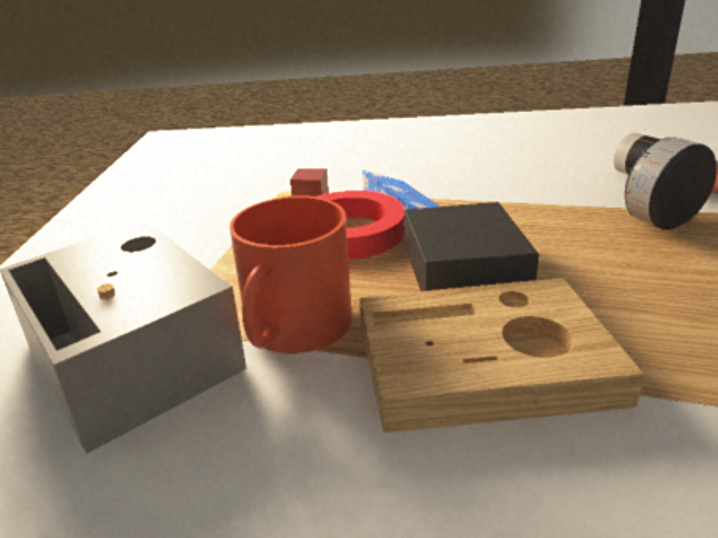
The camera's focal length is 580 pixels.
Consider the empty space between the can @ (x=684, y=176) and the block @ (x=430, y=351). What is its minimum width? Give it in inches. 6.0
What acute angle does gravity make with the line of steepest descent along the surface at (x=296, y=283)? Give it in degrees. 0
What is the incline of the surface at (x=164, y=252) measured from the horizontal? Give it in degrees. 1
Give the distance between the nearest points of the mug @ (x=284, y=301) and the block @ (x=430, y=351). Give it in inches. 0.3
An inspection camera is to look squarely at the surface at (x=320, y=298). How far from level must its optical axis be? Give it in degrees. 0
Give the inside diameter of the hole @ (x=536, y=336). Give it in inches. 1.8
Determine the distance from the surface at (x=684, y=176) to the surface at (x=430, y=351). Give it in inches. 12.8
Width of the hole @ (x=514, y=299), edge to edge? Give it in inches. 0.9
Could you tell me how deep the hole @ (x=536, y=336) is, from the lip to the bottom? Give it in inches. 0.6
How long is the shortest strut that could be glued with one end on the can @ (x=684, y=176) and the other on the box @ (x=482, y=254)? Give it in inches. 4.8
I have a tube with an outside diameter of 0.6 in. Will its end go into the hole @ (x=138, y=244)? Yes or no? Yes
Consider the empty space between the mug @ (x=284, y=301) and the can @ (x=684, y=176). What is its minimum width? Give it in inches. 11.5
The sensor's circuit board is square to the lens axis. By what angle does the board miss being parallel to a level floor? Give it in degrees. 59
